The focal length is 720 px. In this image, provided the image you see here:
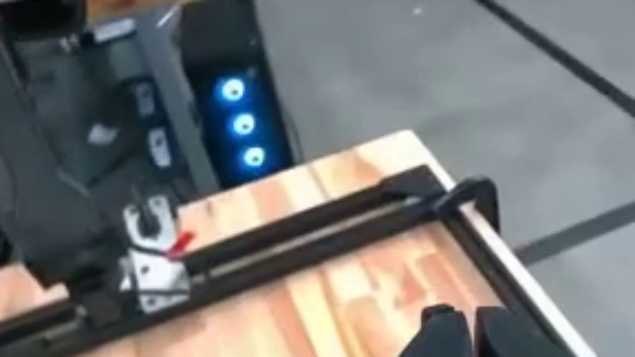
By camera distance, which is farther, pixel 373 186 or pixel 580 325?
pixel 580 325

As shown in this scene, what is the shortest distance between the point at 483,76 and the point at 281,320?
215.2cm

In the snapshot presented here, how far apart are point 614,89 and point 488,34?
2.192 ft

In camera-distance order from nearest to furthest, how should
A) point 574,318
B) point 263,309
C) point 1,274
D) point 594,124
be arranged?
point 263,309 → point 1,274 → point 574,318 → point 594,124

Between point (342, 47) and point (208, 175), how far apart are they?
1.367m

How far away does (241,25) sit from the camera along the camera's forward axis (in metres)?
2.199

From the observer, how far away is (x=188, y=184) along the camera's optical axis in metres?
2.023

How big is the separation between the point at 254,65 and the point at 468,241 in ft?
4.738

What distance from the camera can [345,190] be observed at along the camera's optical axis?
87.8cm

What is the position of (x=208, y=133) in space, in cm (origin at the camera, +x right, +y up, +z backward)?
(-30.9, 13.0, -217.9)

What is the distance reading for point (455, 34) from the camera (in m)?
3.022

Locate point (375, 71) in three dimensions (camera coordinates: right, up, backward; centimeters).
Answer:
(24.1, 42.3, -288.6)

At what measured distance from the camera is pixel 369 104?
269.0 centimetres

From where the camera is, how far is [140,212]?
2.894ft

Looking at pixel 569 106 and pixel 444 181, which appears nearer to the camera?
pixel 444 181

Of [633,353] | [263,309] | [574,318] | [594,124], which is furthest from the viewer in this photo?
[594,124]

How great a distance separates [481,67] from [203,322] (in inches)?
87.26

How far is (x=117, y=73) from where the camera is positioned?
8.590 feet

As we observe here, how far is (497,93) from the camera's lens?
2.588m

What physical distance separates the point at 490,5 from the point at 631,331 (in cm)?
193.7

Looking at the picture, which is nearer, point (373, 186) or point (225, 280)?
point (225, 280)

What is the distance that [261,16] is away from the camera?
139.49 inches

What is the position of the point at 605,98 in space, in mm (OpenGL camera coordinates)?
(1006, 284, -2424)
